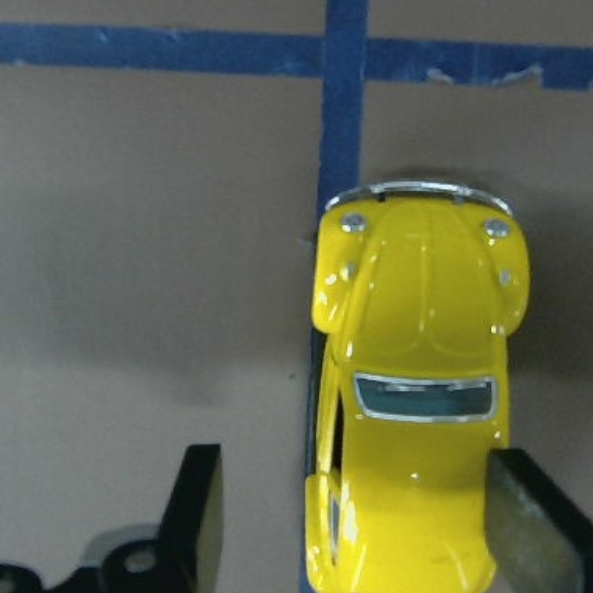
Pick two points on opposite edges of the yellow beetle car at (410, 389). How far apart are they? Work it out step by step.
Physical size: about 4.1 cm
Edge pixels: (319, 386), (508, 394)
Size in pixels = sqrt((508 - 319)^2 + (394 - 386)^2) = 189 px
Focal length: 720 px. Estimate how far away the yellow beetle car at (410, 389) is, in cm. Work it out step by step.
Depth = focal length * physical size / size in pixels = 720 * 4.1 / 189 = 15.6 cm
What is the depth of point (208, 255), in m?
0.181
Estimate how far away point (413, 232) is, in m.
0.151
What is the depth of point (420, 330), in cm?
14.7
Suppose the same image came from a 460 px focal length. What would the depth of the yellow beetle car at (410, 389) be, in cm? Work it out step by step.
Depth = focal length * physical size / size in pixels = 460 * 4.1 / 189 = 10.0 cm
